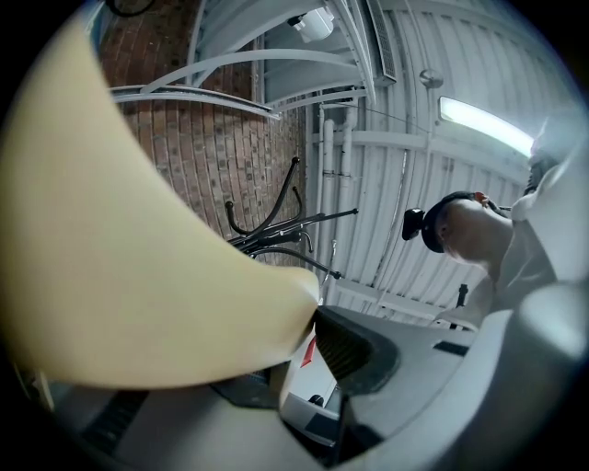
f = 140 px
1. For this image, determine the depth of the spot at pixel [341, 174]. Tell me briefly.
Roughly 46.3 in.
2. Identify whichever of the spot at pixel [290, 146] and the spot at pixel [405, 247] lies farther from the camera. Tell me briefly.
The spot at pixel [405, 247].
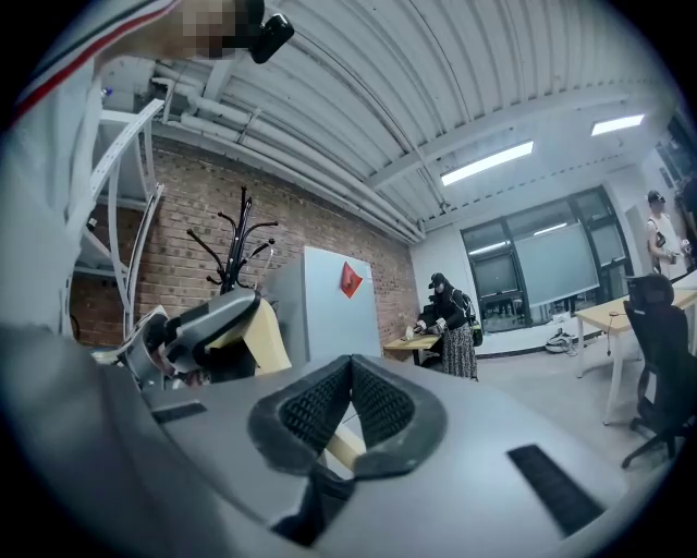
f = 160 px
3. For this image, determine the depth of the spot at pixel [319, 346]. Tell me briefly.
Roughly 26.2 in.
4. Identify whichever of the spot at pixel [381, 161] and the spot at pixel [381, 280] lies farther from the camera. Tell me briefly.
The spot at pixel [381, 280].
